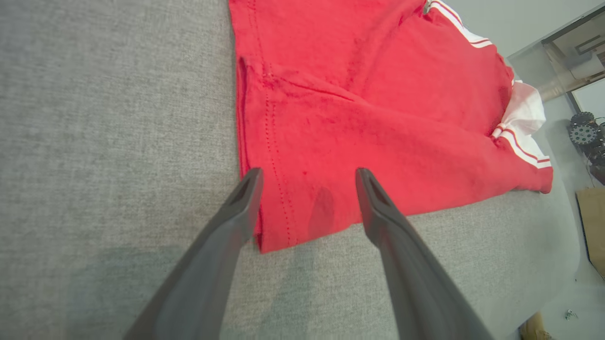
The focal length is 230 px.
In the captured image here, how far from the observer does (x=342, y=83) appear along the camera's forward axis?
6.66 inches

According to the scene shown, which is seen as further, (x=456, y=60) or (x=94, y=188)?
(x=456, y=60)

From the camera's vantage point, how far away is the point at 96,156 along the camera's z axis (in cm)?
9.3

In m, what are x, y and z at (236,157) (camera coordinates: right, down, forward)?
(-0.034, -0.003, 0.120)

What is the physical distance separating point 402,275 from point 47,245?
0.123 metres

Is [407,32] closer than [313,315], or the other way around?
[313,315]

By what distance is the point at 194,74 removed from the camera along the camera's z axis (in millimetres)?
121

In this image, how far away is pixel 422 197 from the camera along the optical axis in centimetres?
17.8

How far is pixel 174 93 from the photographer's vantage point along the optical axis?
0.113 m

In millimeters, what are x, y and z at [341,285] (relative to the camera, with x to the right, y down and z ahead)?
(23, 71, 133)

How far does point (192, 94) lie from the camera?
0.117m

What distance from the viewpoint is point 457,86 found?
0.251 m

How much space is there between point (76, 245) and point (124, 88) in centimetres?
6.9

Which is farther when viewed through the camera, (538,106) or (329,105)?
(538,106)

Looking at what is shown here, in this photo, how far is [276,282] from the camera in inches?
4.56

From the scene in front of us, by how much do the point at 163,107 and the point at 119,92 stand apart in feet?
0.062

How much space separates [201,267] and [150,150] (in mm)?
67
